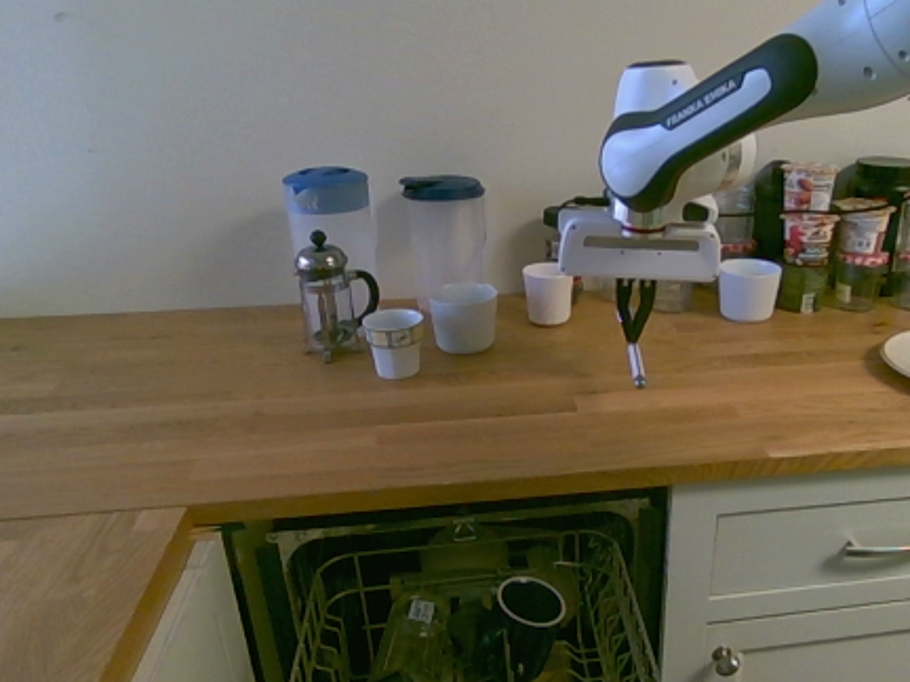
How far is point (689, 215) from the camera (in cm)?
98.1
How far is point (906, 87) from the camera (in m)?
0.695
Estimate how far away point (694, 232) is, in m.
0.997
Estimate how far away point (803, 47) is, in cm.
69.3
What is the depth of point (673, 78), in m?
0.895
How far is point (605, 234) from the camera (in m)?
1.010
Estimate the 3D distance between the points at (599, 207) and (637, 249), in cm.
6.8
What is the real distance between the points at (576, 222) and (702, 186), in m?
0.190
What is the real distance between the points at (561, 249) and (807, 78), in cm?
39.4
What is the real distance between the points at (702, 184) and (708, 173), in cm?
1.2
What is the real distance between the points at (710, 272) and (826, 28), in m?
0.376
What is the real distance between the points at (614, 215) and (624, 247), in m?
0.046
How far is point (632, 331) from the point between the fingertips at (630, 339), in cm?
1.2
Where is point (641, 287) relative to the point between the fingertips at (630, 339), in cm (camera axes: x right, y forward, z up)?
0.9, -5.1, 6.2
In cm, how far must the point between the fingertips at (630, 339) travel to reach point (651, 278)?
9.4
